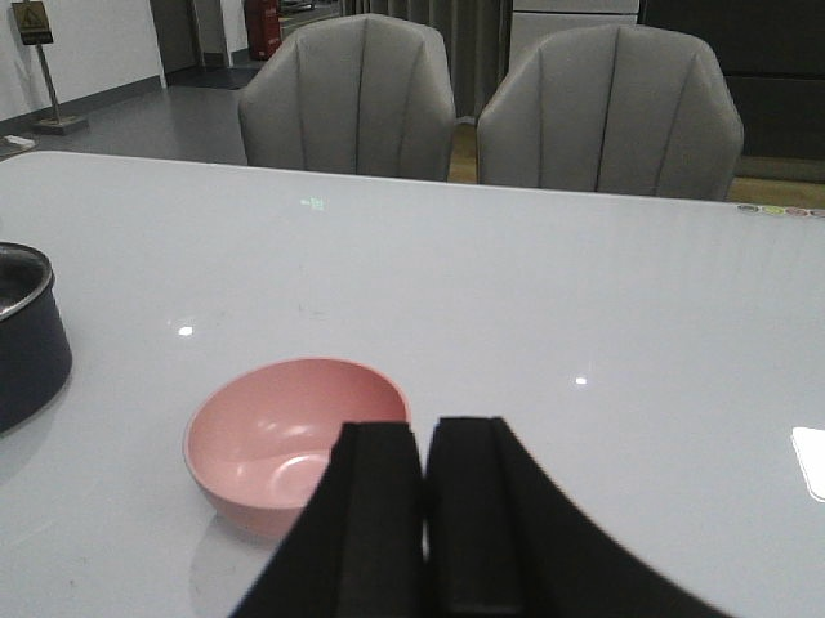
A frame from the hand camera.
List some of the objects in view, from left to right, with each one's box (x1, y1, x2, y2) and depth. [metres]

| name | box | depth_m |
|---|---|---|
| black pot | [0, 243, 72, 433] | 0.459 |
| pink bowl | [184, 358, 409, 538] | 0.424 |
| gray chair | [240, 14, 455, 180] | 1.365 |
| gray chair | [477, 26, 744, 200] | 1.208 |

